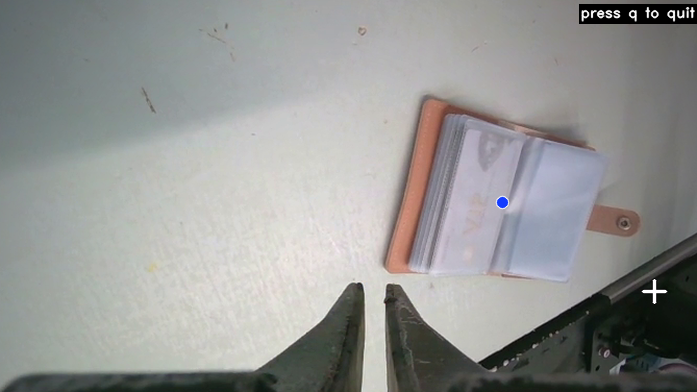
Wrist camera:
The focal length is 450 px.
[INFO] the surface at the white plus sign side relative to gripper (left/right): Right
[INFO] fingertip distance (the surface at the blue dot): 17.0 cm
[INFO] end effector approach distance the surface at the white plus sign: 15.9 cm
